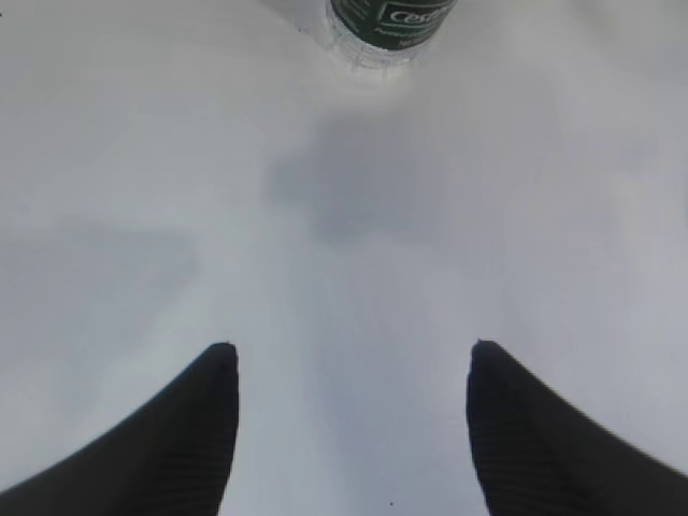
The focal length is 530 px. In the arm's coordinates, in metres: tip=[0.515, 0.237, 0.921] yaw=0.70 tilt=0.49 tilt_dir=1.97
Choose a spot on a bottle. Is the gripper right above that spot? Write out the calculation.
Bottle: pixel (378, 32)
Where the gripper would land: (307, 335)
Error right in the image ≈ 0.023 m
Error up in the image ≈ 0.122 m
Image right, in the arm's axes = (cos(yaw), sin(yaw)) = (cos(0.70), sin(0.70)) = (0.765, 0.644)
Image up, in the arm's axes = (-sin(yaw), cos(yaw)) = (-0.644, 0.765)
Move = error right × image right + error up × image up = 0.023 × (0.765, 0.644) + 0.122 × (-0.644, 0.765) = (-0.061, 0.108) m
Goal = tip + move = (0.515, 0.237) + (-0.061, 0.108) = (0.454, 0.345) m
Distance to move = √((-0.061)² + 0.108²) = 0.124 m
Lined up (within 0.02 m)? 0.124 ≥ 0.02, so no
